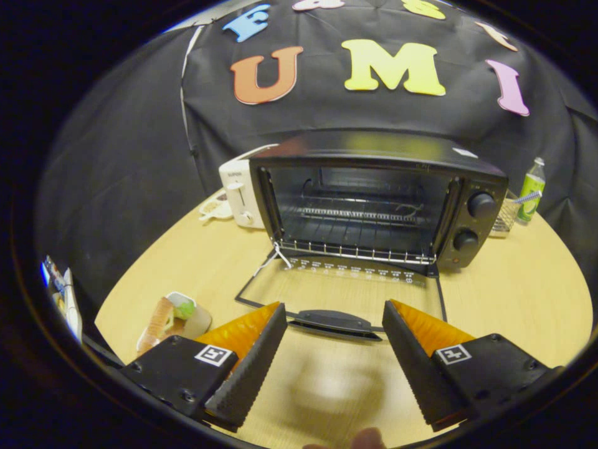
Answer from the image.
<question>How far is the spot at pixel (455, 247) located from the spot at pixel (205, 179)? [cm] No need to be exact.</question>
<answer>About 96 cm, straight-line.</answer>
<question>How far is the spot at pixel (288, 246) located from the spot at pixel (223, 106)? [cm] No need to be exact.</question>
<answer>About 75 cm, straight-line.</answer>
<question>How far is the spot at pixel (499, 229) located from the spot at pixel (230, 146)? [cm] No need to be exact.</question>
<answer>About 94 cm, straight-line.</answer>
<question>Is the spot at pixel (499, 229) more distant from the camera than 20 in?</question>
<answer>No.</answer>
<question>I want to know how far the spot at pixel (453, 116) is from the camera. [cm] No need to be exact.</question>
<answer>Roughly 42 cm from the viewpoint.</answer>
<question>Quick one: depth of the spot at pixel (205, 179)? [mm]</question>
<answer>Around 852 mm.</answer>
